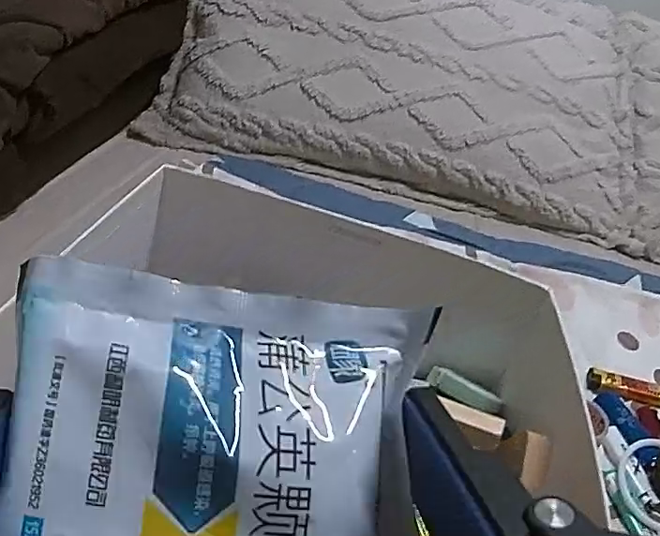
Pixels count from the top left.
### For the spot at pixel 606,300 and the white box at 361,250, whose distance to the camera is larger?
the spot at pixel 606,300

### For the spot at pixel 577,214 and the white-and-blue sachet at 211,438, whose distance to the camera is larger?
the spot at pixel 577,214

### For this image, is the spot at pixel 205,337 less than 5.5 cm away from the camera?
nope

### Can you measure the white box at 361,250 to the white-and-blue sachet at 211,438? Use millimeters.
257 mm

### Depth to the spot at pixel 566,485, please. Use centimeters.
23.8 cm

